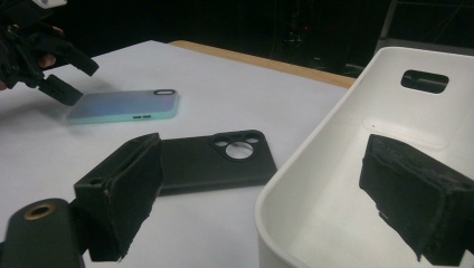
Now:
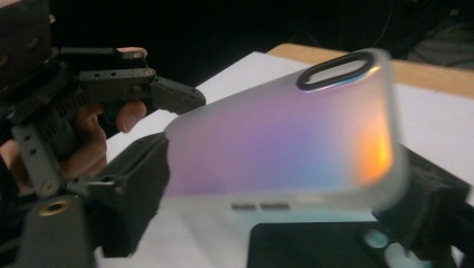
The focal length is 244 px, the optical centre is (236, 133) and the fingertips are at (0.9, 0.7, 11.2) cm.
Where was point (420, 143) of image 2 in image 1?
[275, 101]
